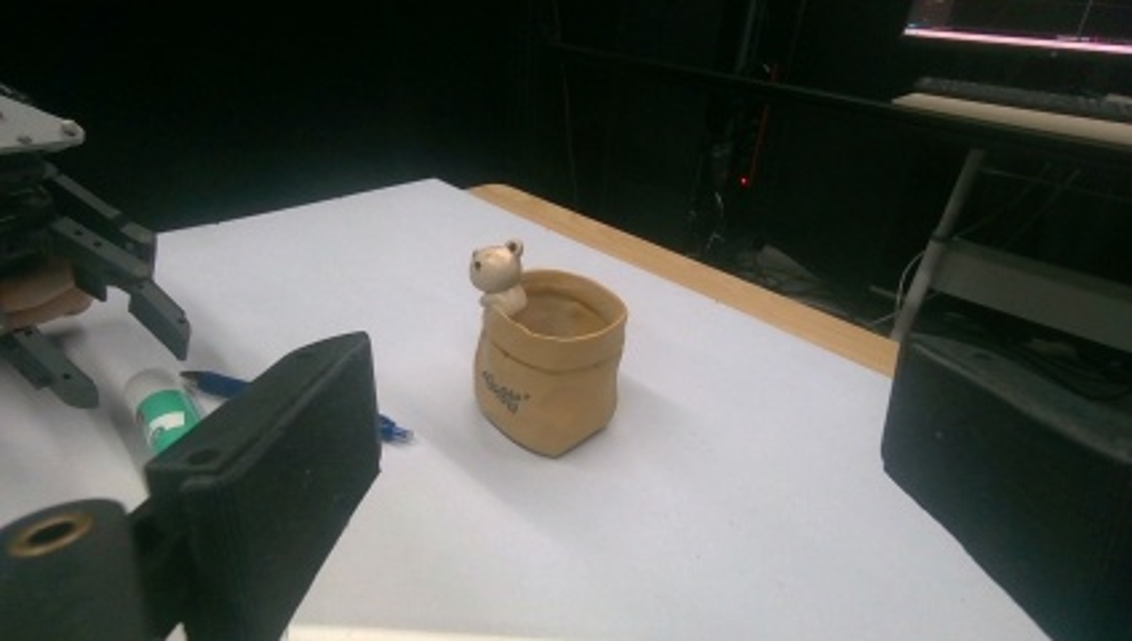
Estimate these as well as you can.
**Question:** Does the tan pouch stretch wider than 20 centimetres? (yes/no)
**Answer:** no

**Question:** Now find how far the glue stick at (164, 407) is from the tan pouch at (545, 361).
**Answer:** 19.3 centimetres

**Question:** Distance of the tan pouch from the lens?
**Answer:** 28.2 centimetres

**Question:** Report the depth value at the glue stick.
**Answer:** 28.9 centimetres

